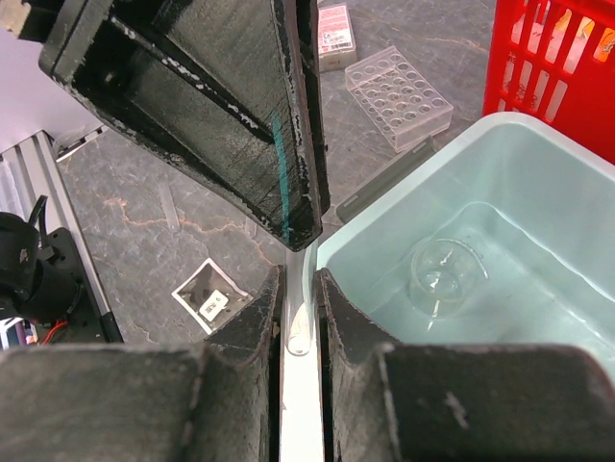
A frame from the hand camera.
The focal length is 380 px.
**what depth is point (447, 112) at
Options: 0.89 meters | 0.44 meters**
0.44 meters

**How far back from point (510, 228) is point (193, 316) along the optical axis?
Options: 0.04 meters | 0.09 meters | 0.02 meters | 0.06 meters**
0.06 meters

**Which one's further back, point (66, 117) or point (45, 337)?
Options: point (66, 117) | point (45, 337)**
point (66, 117)

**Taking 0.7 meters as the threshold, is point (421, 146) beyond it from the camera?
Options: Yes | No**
No

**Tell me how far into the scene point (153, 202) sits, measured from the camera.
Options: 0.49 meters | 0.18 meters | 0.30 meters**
0.49 meters

